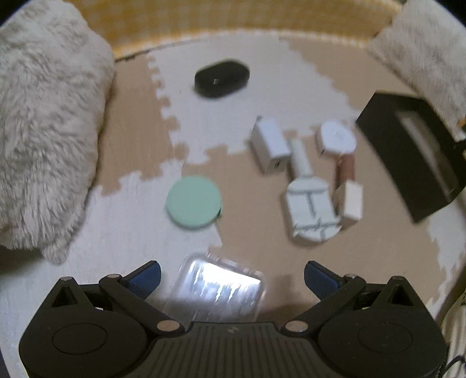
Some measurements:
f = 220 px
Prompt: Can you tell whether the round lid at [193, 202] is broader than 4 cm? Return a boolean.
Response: true

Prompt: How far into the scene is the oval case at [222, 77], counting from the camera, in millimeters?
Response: That's 242 mm.

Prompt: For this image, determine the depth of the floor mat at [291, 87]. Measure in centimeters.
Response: Maybe 28.9 cm.

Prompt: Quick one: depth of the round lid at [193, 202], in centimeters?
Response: Depth: 19.3 cm.

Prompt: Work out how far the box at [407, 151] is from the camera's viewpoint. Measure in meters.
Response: Its depth is about 0.200 m.

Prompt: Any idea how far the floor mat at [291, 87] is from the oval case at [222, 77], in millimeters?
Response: That's roughly 117 mm.

